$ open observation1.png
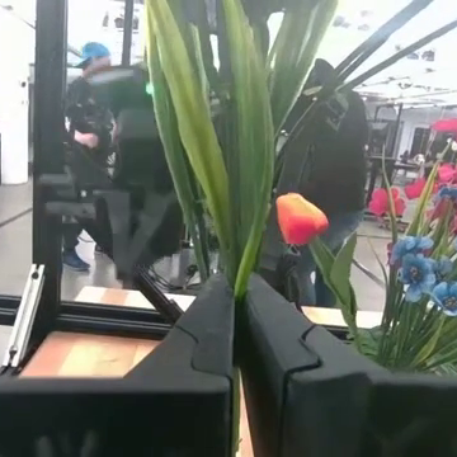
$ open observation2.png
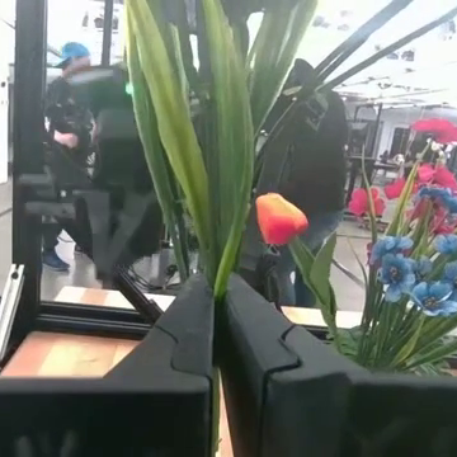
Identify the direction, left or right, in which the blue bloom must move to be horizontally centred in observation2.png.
Left.

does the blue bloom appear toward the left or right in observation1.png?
Right.

